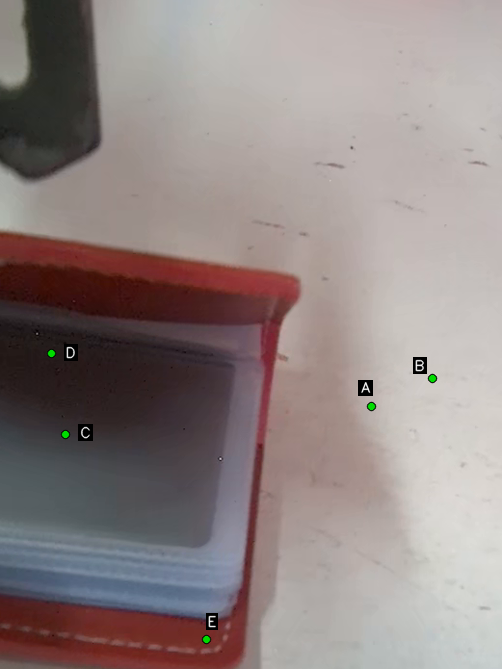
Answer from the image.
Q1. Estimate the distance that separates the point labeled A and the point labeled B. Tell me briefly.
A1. Straight line: 2.2 centimeters.

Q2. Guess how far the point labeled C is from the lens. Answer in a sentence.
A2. It's 12.9 centimeters away.

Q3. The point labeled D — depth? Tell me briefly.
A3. Approximately 14.8 centimeters.

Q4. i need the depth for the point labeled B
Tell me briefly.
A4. 17.5 centimeters, roughly.

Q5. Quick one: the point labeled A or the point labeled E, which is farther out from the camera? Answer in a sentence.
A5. The point labeled A is more distant.

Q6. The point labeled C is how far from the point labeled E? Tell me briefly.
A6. Straight line: 4.9 centimeters.

